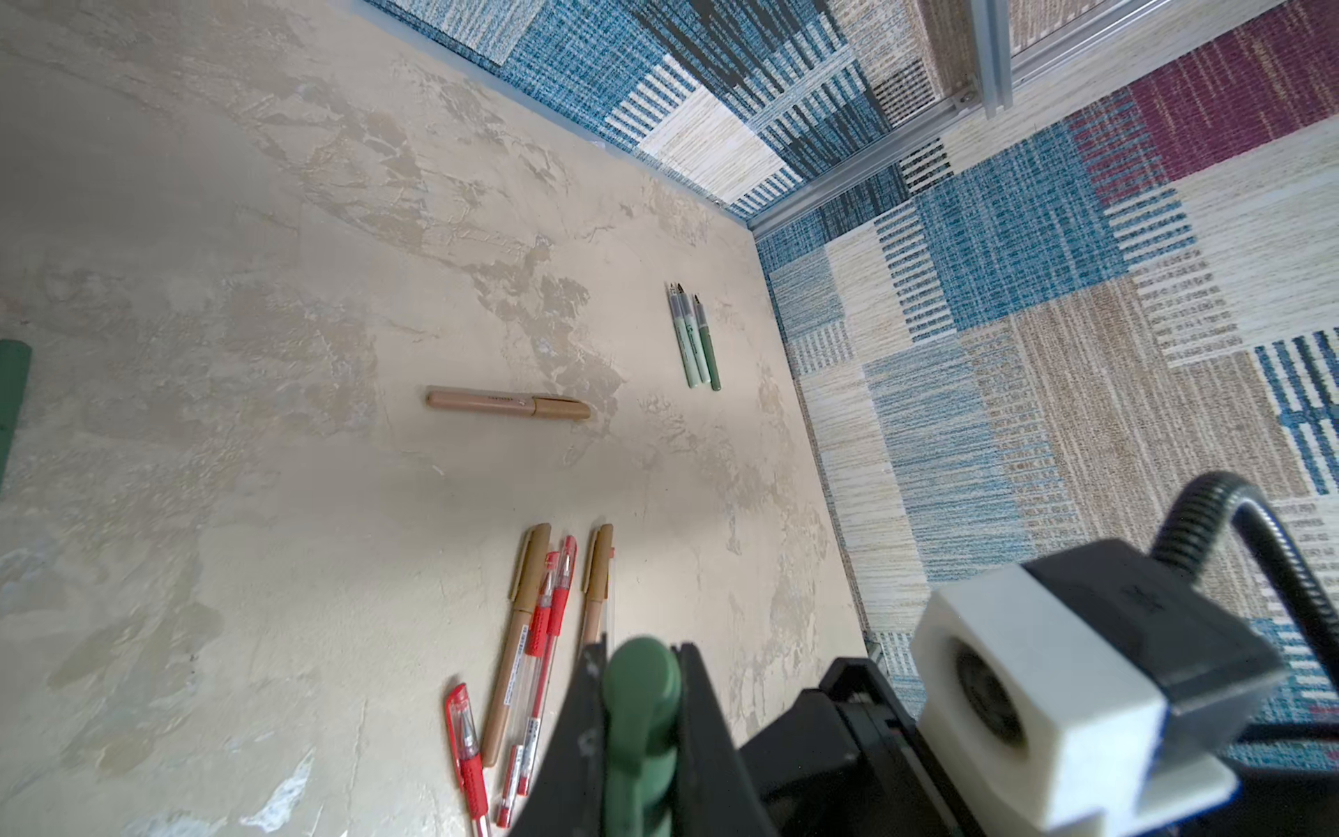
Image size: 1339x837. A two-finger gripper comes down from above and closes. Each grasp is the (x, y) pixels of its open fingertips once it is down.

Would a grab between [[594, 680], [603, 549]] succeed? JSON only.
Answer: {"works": false, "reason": "finger_hits_object"}

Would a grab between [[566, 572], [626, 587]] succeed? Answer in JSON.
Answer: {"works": false, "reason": "blocked"}

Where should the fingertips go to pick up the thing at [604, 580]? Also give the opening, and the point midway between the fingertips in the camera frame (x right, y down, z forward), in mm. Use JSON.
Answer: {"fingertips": [[593, 644], [596, 518]], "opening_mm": 89, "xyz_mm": [-39, 130, 376]}

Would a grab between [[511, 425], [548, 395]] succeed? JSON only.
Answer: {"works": false, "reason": "slips"}

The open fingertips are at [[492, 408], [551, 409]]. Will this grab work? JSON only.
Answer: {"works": false, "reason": "too_narrow"}

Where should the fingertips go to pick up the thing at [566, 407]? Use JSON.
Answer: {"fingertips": [[515, 387], [519, 430]]}

